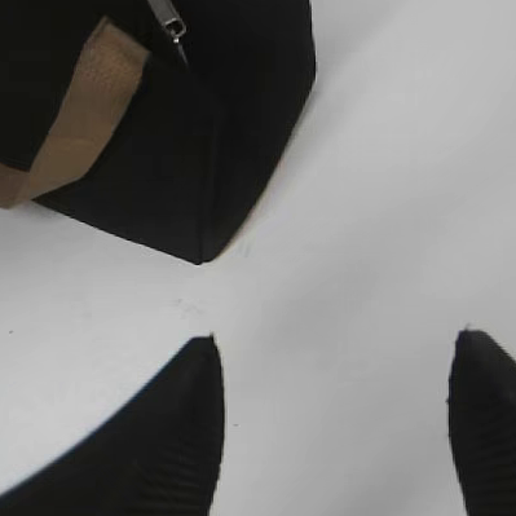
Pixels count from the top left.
(1) Q: how far are the fingertips from the zipper seen at 159,7?
Solution: approx 208 millimeters
